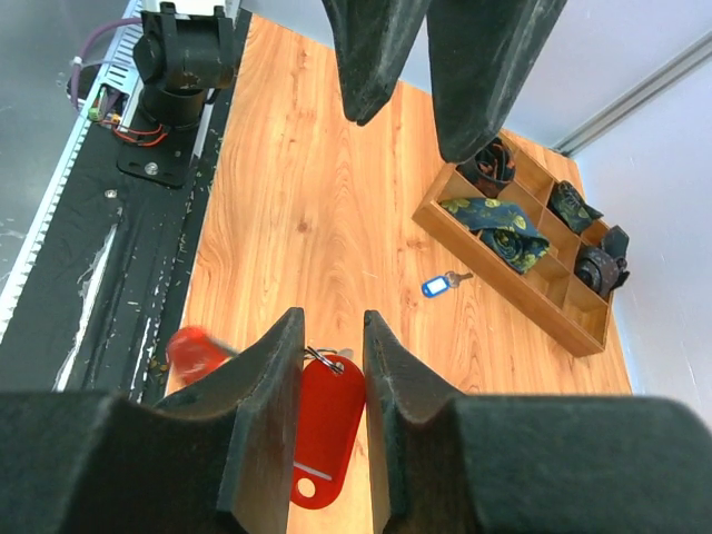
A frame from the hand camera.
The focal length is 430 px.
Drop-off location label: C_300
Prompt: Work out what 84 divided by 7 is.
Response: 84 divided by 7 is 12.

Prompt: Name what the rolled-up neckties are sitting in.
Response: A wooden compartment box

Prompt: Give me the depth of the red plastic key tag at pixel (328, 434). Roughly is fine. Tell me briefly.
Response: About 131 mm from the camera.

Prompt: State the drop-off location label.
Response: C_300

Prompt: what's the gap in depth from point (285, 354) to point (325, 200)
Roughly is fine. Tell me briefly.
Response: I'd say 470 mm.

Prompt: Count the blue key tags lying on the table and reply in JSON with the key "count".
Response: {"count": 1}

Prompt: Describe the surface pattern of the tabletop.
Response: It has a light brown wood-grain pattern.

Prompt: What's the camera depth reading for the blue tag at pixel (436, 286)? Roughly is fine. Tell me briefly.
Response: Around 598 mm.

